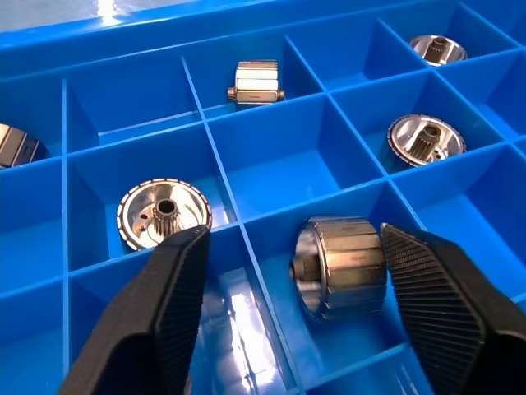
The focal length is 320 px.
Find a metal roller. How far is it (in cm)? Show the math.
Location: (339, 271)
Opposite edges: (338, 217), (338, 318)
Size in pixels = 318 - 217 = 101 px
Actual size ≈ 3.3 cm
Distance from the camera = focal length · actual size / size in pixels = 320 · 3.3 / 101 = 10.5 cm
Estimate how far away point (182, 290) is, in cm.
7.3
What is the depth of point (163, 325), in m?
0.06
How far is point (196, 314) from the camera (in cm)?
8.4
